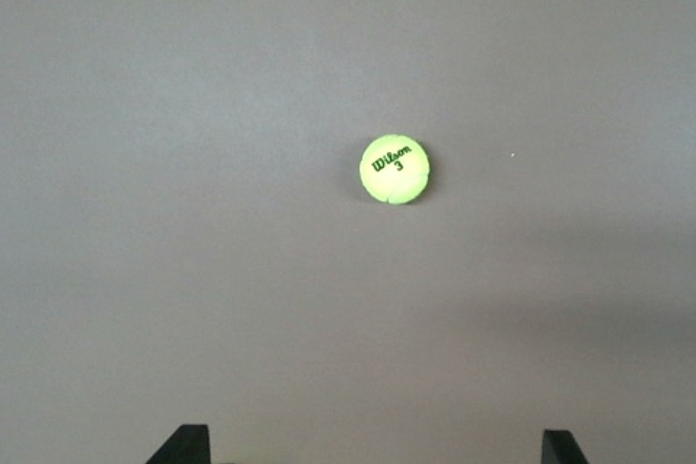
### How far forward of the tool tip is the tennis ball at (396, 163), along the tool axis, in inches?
~15.0 inches.

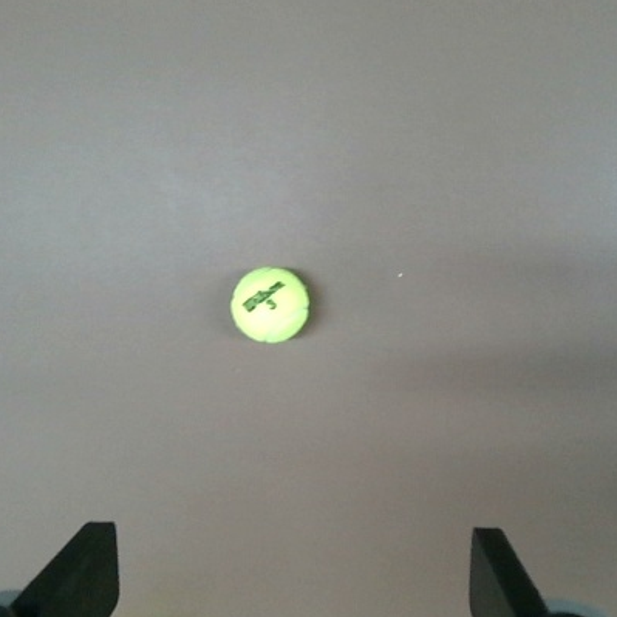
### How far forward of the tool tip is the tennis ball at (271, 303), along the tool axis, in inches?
~14.2 inches.

